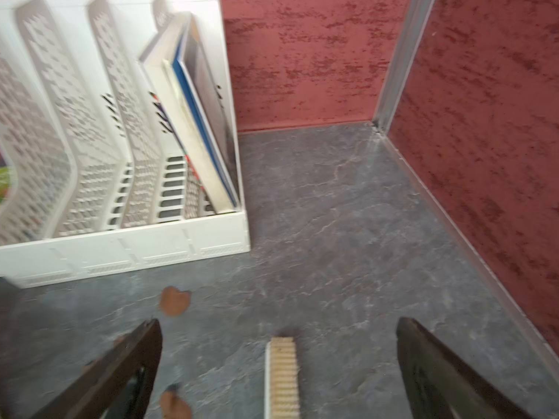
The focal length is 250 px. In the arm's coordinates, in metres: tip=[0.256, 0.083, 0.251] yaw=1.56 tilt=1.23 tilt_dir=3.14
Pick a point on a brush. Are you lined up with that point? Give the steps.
Brush: at (281, 375)
Spot straight below the gripper: (283, 407)
Offset right in the picture ≈ -0.001 m
Offset up in the picture ≈ 0.025 m
Picture right, in the arm's axes = (cos(yaw), sin(yaw)) = (cos(1.56), sin(1.56)) = (0.011, 1.000)
Picture up, in the arm's axes = (-sin(yaw), cos(yaw)) = (-1.000, 0.011)
Move = offset right · picture right + offset up · picture up = -0.001 · (0.011, 1.000) + 0.025 · (-1.000, 0.011) = (-0.025, -0.001) m
New position = tip + move = (0.256, 0.083) + (-0.025, -0.001) = (0.231, 0.082) m
Distance to move = √((-0.025)² + (-0.001)²) = 0.025 m
Lined up (within 0.02 m)? 0.025 ≥ 0.02, so no
